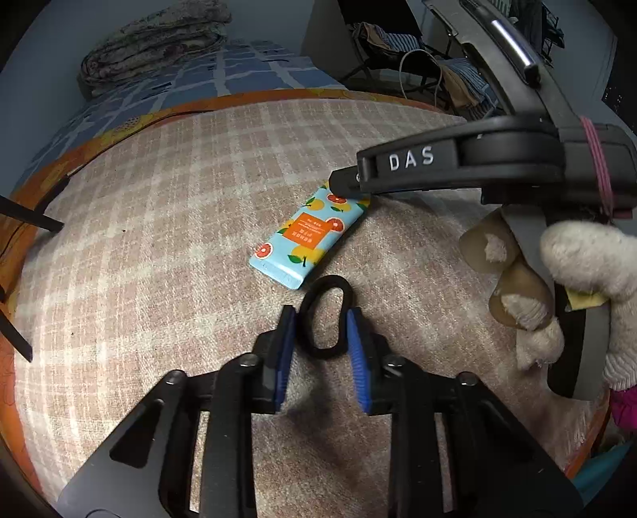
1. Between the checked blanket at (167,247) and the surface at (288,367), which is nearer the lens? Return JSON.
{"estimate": "surface at (288,367)"}
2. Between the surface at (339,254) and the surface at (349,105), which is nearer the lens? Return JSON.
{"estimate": "surface at (339,254)"}
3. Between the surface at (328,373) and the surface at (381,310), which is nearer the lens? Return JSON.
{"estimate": "surface at (328,373)"}
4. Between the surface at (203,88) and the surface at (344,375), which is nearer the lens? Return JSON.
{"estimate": "surface at (344,375)"}
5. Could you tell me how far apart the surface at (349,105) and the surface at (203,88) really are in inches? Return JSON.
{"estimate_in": 14.7}
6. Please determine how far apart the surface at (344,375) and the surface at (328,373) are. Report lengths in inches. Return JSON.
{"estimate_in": 0.3}
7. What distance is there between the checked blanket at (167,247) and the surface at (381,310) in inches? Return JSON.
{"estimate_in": 5.6}
